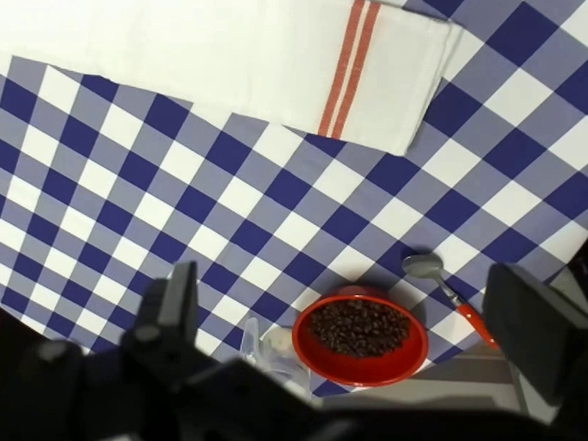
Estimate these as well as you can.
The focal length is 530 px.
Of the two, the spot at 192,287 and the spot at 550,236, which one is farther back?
the spot at 550,236
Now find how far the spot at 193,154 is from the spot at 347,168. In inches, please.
7.0 inches
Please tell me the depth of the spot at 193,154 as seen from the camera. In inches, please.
23.8 inches
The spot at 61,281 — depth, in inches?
29.8 inches
